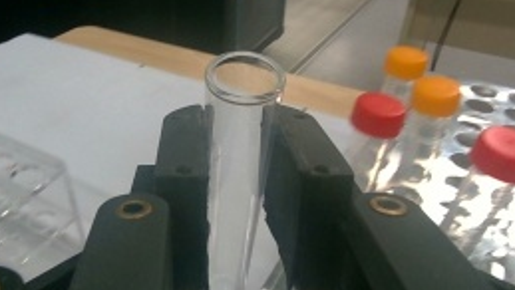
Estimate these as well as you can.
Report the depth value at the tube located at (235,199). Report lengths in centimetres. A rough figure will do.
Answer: 9 centimetres.
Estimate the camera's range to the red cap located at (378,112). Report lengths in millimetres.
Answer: 173 millimetres.
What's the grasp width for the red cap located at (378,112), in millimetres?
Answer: 19 millimetres.
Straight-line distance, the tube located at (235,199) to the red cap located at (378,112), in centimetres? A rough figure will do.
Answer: 11 centimetres.
